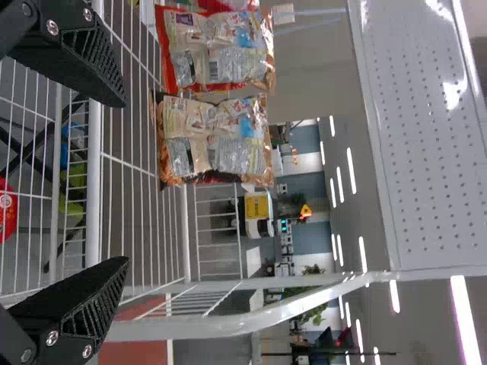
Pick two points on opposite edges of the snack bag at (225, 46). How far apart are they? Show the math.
Physical size ≈ 19.7 cm
Opposite edges: (163, 49), (272, 44)
Size in the image = √((272 − 163)² + (49 − 44)²) = 109 px
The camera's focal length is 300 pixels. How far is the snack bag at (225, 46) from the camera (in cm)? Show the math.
Depth = focal length × physical size / size in the image = 300 × 19.7 / 109 = 54.2 cm
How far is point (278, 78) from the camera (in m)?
1.776
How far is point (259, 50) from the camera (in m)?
0.534
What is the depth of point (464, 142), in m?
0.494
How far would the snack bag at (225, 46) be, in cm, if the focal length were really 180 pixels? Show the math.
Depth = focal length × physical size / size in the image = 180 × 19.7 / 109 = 32.5 cm
